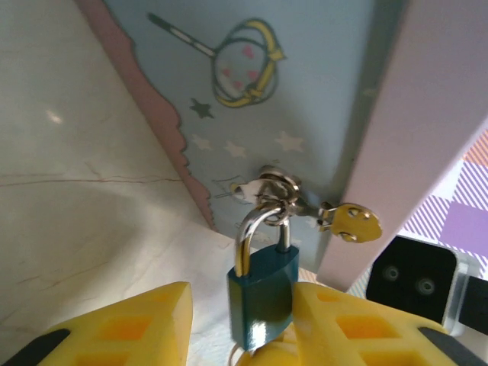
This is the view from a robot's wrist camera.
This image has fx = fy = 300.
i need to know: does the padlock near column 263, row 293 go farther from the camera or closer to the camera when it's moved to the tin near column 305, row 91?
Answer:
closer
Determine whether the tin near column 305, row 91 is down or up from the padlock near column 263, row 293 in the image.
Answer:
up
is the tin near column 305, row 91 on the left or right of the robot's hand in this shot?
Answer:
right
